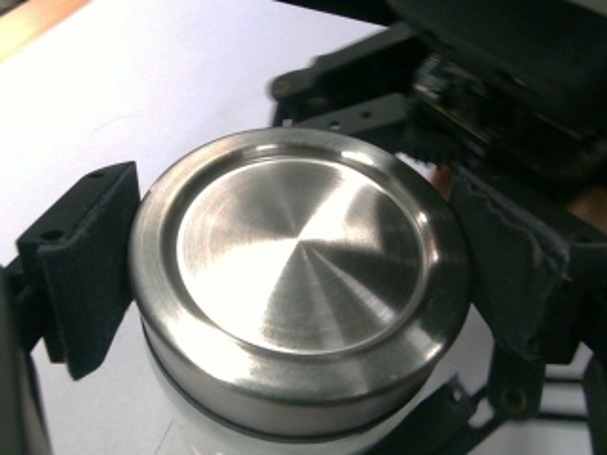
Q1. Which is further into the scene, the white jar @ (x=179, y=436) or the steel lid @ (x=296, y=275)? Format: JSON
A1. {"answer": "white jar"}

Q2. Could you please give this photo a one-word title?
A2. Grip

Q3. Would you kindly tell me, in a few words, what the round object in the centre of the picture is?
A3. A shiny metal lid

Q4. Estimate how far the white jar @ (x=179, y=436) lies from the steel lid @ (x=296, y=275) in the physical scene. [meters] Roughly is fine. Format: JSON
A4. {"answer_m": 0.15}

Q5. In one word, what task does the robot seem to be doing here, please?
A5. Grasping

